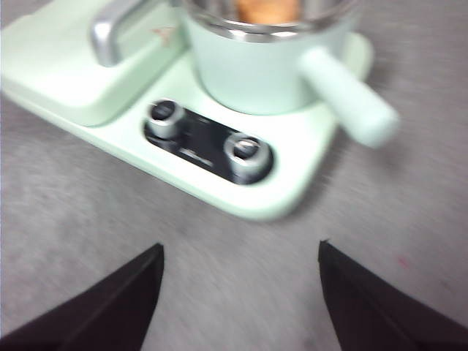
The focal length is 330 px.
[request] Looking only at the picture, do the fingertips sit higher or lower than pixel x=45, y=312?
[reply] In the picture, the fingertips appear higher than pixel x=45, y=312.
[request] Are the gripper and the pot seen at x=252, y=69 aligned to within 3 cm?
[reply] no
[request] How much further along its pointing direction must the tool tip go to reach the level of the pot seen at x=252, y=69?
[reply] Estimated 18 cm.
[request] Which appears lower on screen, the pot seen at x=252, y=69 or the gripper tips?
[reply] The gripper tips are lower in the picture.
